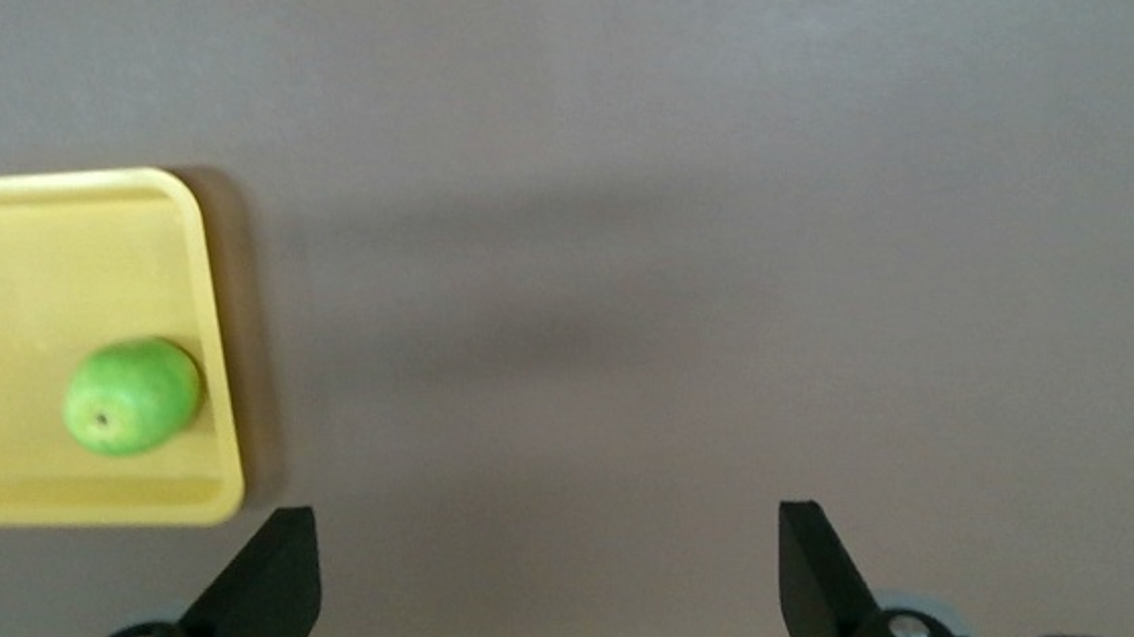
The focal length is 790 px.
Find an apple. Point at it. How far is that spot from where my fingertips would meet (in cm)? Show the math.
Where the fingertips would meet: at (549, 518), depth: about 16.4 cm
Apple: at (134, 392), depth: about 52.8 cm
Forward = object depth - fingertip depth = 52.8 - 16.4 = 36.4 cm
Right of the fingertips: about -30.5 cm
Down from the fingertips: about 4.9 cm
Straight-line distance = sqrt(forward^2 + right^2 + down^2) = sqrt(36.4^2 + (-30.5)^2 + 4.9^2) = 47.7 cm
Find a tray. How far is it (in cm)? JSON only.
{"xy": [72, 264], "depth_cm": 57.7}
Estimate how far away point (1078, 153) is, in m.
0.477
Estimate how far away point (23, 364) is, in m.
0.600
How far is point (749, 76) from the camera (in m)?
0.495
